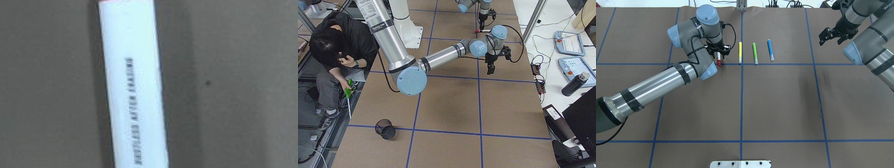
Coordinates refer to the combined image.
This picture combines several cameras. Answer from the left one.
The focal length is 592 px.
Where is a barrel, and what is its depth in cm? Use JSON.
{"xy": [141, 147], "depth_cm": 16.4}
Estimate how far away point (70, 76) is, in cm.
18.4
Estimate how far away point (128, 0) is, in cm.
16.2
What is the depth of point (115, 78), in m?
0.17
